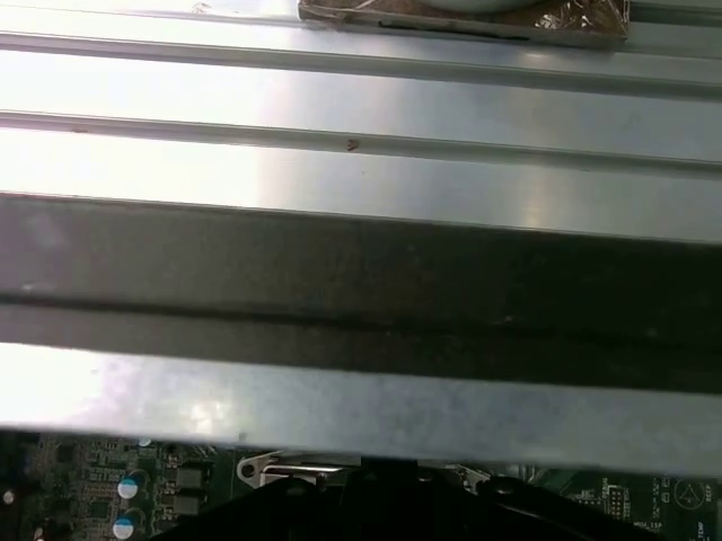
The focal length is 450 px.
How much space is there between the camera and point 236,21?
8.63 inches

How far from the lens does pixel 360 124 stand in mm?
217

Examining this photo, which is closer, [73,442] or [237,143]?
[73,442]

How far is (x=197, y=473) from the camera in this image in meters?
0.174

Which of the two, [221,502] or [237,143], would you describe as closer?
[221,502]

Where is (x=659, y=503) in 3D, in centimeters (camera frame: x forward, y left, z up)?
(17.9, -12.2, -9.2)

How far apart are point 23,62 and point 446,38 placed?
20.7 centimetres

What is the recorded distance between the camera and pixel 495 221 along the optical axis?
21.4 cm

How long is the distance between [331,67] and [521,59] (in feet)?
0.309

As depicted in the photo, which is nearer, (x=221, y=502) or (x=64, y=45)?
(x=221, y=502)

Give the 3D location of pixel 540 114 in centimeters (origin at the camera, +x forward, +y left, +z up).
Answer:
(21.8, -8.9, 7.9)

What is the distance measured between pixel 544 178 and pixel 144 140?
0.638 feet

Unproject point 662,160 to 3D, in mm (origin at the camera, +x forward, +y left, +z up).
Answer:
(215, -148, 56)

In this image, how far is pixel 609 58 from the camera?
220 millimetres

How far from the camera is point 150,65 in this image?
0.708 ft

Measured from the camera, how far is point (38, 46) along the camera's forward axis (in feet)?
0.713

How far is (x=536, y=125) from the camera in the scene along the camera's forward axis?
8.55 inches

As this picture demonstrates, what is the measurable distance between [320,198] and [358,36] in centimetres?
8.3

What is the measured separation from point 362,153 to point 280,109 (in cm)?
4.5

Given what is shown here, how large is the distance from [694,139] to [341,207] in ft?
0.577

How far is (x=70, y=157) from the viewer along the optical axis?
0.702 feet
